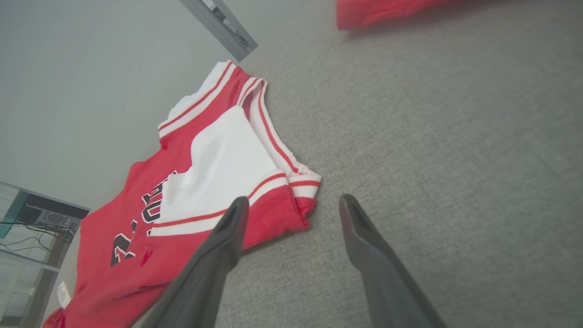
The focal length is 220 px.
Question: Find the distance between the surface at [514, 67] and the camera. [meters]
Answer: Approximately 0.107 m

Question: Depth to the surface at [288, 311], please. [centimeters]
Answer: Approximately 12.9 cm

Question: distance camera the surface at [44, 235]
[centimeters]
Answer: Approximately 110.8 cm

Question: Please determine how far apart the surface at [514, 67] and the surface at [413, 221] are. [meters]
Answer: Approximately 0.093 m

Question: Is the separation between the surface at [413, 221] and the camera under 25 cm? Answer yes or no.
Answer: Yes

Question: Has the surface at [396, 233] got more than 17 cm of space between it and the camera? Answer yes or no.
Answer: No

